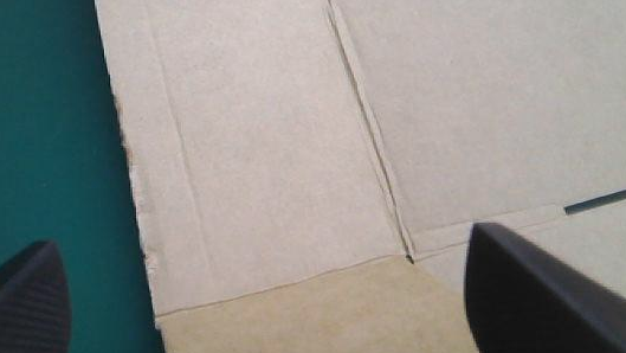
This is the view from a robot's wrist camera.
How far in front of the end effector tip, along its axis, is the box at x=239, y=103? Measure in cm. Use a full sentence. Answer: Looking down the gripper's axis, the fingertips are behind the box at x=239, y=103 by 14.3 centimeters.
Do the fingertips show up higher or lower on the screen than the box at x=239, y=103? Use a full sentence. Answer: In the image, the fingertips appear lower than the box at x=239, y=103.
